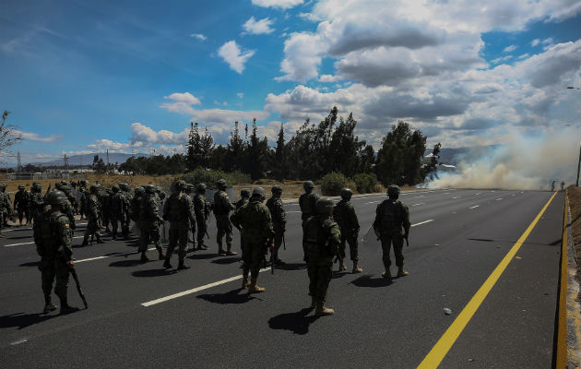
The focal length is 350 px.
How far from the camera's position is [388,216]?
6.96 m

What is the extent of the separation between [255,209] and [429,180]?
64.4 m

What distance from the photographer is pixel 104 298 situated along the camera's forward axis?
583cm

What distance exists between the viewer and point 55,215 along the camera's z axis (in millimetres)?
5184

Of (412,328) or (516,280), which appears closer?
(412,328)

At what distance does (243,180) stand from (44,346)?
34840 mm

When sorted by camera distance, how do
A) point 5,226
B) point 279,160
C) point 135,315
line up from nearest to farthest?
point 135,315 < point 5,226 < point 279,160

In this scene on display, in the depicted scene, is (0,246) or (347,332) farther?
(0,246)

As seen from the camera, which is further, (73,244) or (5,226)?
(5,226)

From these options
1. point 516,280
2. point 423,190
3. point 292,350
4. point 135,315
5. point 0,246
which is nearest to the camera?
point 292,350

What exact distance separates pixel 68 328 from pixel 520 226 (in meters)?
16.2

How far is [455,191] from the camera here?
45.4 m

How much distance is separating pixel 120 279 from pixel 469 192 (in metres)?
44.6

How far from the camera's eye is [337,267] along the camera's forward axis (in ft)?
25.8

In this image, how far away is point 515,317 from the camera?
16.5 ft

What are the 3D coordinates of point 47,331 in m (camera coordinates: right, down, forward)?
(-3.20, 1.94, 4.57)

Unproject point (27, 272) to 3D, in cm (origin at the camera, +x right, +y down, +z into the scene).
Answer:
(-567, 190, 747)

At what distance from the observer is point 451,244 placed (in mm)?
10719

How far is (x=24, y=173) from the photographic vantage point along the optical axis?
173 ft

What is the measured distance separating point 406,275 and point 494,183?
65.4 m

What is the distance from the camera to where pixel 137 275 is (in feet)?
23.6

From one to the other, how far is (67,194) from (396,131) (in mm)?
59500

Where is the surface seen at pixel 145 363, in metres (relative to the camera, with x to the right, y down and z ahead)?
(-1.59, 1.95, 3.79)
